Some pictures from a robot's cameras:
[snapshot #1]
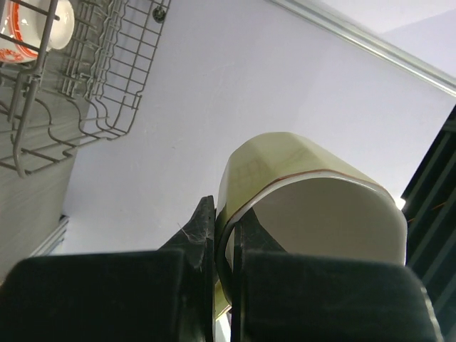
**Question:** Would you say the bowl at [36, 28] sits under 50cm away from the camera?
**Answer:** Yep.

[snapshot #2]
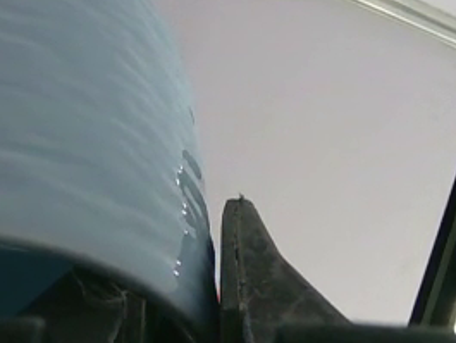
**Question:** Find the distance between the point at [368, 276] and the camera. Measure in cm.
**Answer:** 96.5cm.

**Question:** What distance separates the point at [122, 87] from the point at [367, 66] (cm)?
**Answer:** 84.6cm.

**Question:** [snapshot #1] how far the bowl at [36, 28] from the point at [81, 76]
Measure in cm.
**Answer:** 28.1cm.

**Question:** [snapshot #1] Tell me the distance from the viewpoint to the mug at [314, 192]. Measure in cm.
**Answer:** 16.0cm.

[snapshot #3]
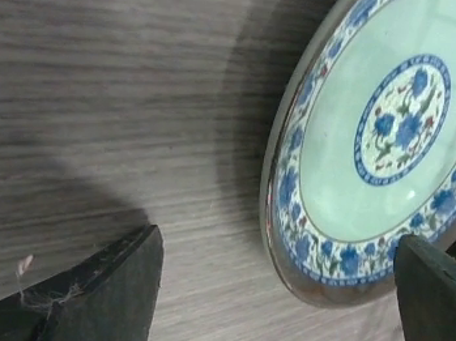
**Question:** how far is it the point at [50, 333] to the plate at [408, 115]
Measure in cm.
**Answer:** 15.3cm.

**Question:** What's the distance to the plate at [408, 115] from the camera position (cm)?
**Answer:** 19.1cm.

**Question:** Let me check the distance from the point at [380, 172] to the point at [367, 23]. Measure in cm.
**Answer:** 6.5cm.

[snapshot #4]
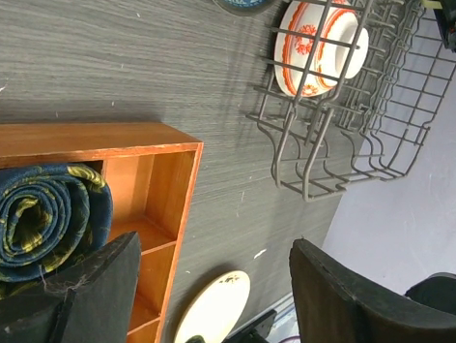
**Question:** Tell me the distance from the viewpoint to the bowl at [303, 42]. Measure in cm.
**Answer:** 37.2cm.

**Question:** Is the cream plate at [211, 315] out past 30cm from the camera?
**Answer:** Yep.

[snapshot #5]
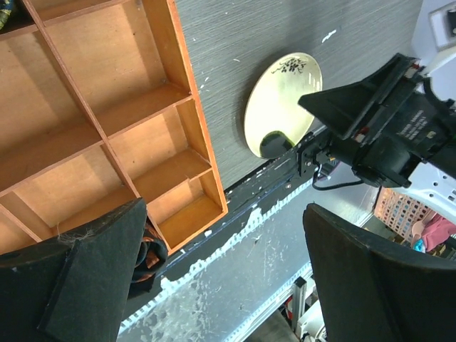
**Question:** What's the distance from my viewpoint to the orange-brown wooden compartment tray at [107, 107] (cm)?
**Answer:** 24.6cm.

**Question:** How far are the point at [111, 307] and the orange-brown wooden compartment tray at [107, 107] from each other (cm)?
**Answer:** 18.9cm.

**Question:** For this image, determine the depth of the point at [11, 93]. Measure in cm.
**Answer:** 20.0cm.

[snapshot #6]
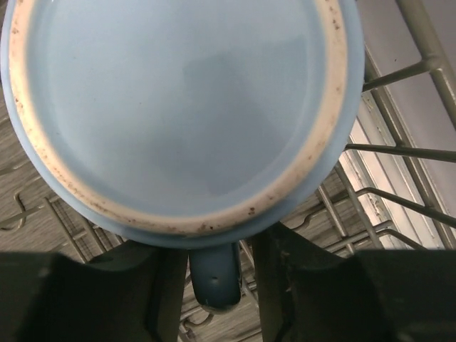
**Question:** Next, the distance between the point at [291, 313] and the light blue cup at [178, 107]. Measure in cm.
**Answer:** 5.7cm.

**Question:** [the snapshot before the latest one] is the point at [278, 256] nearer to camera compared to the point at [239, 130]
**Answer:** Nope.

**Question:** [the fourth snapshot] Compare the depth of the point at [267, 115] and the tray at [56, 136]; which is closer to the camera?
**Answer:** The tray at [56, 136].

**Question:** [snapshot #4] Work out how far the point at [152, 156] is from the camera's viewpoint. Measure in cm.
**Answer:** 32.3cm.

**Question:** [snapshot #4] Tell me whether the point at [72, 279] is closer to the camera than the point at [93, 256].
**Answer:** Yep.

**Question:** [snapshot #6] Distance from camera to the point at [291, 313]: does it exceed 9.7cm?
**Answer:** Nope.

